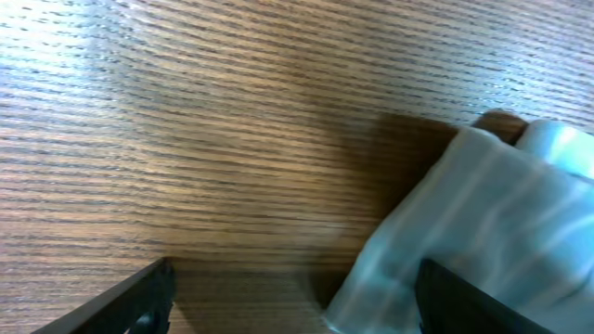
**Question:** fingers to the cloth near [494, 217] how far
(in mm)
**Answer:** about 62 mm

